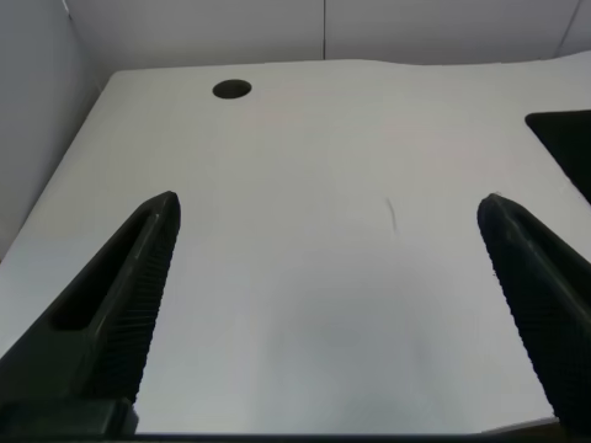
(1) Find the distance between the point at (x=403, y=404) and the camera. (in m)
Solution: The depth is 0.28 meters.
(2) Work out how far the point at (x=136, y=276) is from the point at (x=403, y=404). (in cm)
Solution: Straight line: 25 centimeters.
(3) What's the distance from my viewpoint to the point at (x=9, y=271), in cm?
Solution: About 37 centimeters from the camera.
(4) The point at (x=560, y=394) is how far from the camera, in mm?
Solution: About 81 millimeters from the camera.
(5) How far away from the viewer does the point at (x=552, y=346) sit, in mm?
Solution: Somewhere near 83 millimeters.
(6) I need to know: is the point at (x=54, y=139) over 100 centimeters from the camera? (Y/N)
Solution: N
